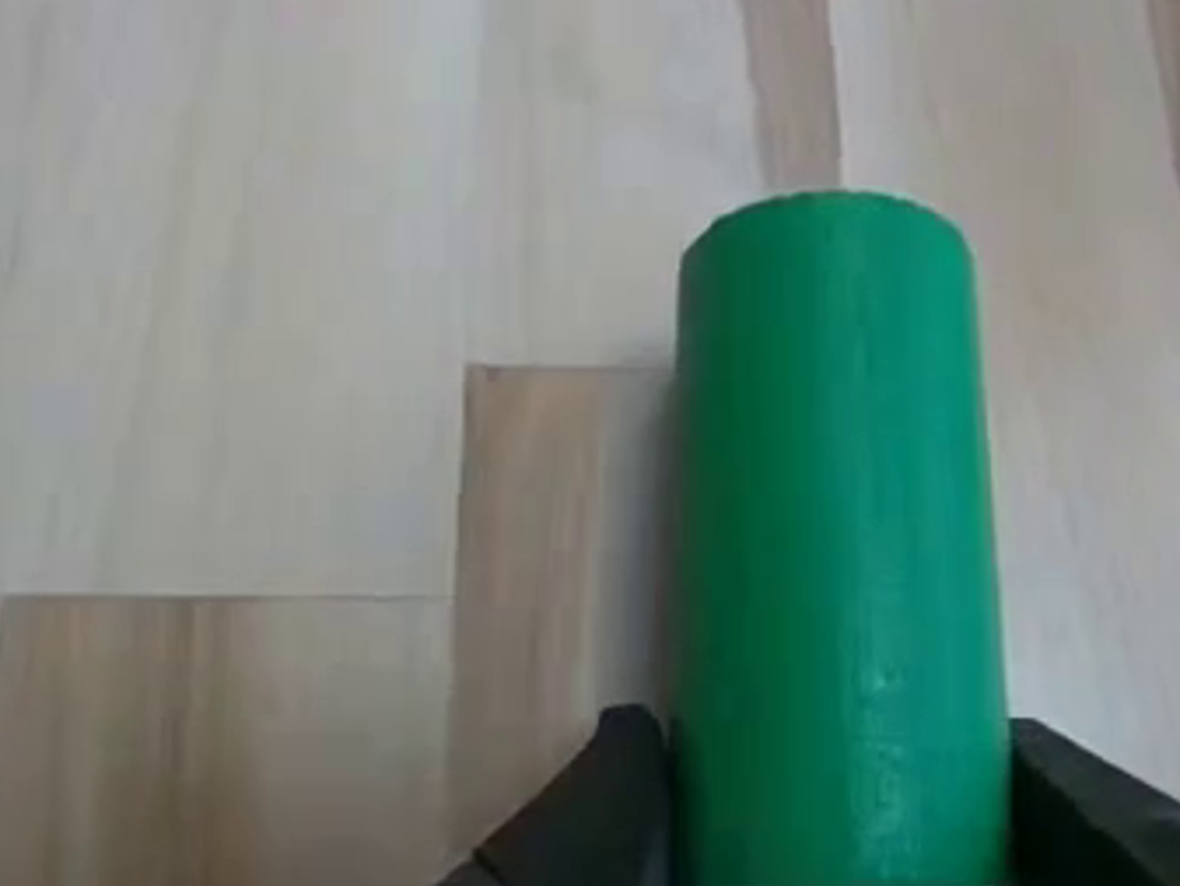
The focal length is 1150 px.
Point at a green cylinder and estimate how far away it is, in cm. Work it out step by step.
Position in the image: (831, 530)
Edge pixels: (677, 542), (992, 542)
Apparent span = 992 − 677 = 315 px
Actual span ≈ 2.7 cm
Distance = focal length × actual span ÷ apparent span = 1150 × 2.7 ÷ 315 = 9.9 cm
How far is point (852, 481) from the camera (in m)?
0.092
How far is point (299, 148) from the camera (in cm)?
12.6
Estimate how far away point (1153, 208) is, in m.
0.139
